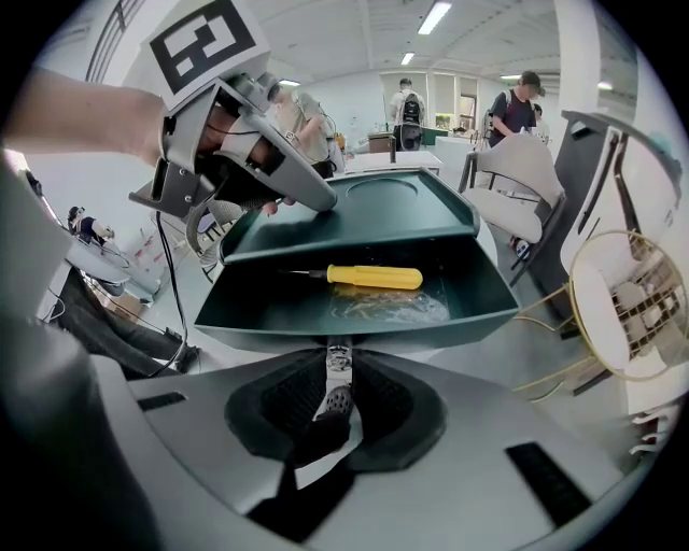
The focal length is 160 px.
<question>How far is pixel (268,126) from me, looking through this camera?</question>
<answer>roughly 78 mm</answer>
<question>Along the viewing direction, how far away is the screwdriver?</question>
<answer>roughly 152 mm</answer>
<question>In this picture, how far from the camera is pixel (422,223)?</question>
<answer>roughly 123 mm</answer>
